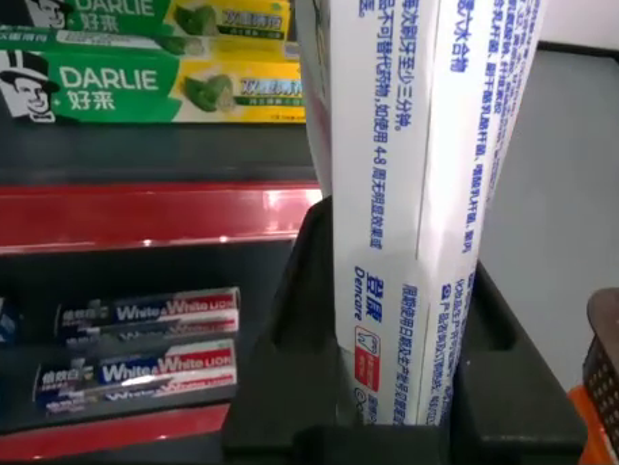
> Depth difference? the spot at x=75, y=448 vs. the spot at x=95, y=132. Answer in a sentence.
Behind the spot at x=95, y=132, at a greater camera distance, sits the spot at x=75, y=448, by 28.9 cm.
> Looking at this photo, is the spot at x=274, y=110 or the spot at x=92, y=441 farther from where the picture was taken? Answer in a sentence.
As for the spot at x=274, y=110 and the spot at x=92, y=441, the farther away is the spot at x=92, y=441.
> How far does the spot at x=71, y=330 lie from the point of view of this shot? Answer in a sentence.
Along the camera's viewing axis, the spot at x=71, y=330 is 60.1 cm out.
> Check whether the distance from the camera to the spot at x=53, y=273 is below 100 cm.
Yep.
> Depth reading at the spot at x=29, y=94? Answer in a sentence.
The depth of the spot at x=29, y=94 is 28.1 cm.
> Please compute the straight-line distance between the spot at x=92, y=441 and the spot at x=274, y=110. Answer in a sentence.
The real-world distance between the spot at x=92, y=441 and the spot at x=274, y=110 is approximately 50.9 cm.
